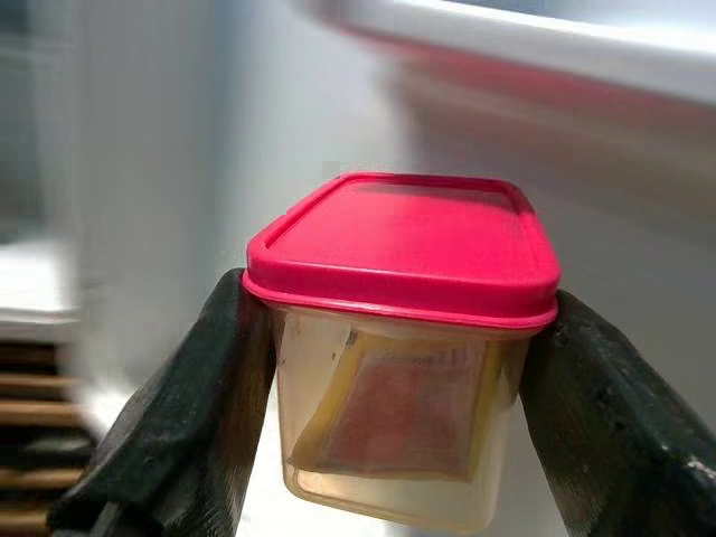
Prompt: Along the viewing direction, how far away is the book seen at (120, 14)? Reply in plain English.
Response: I don't see the book anywhere in the frame.

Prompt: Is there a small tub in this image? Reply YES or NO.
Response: YES.

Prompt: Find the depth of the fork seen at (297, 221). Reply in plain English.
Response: I don't see a fork.

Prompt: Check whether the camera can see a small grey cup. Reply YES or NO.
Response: NO.

